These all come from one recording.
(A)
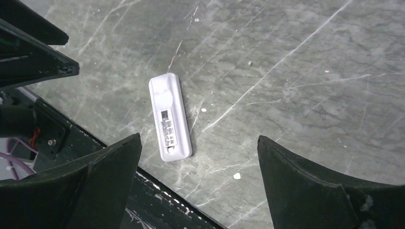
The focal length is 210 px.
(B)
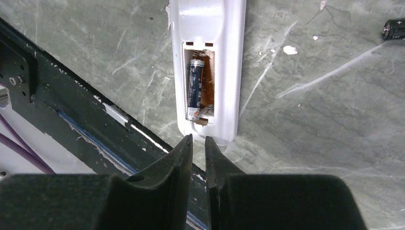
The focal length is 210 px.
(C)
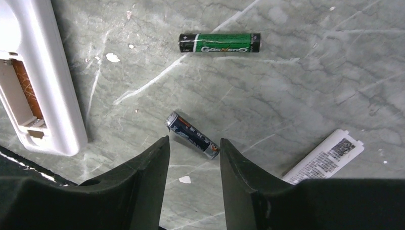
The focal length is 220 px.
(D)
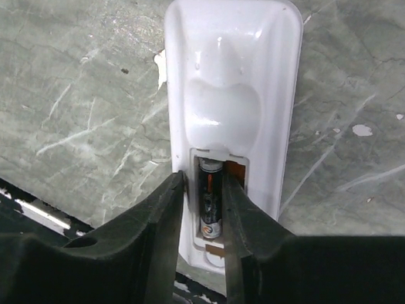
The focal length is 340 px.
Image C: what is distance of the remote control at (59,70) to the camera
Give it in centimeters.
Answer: 13.1 cm
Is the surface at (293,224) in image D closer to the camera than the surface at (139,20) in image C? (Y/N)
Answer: N
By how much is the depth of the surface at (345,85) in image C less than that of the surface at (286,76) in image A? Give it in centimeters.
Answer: 15.3 cm
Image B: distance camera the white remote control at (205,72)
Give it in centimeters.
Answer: 14.2 cm
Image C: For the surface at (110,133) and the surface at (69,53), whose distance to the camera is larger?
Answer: the surface at (110,133)
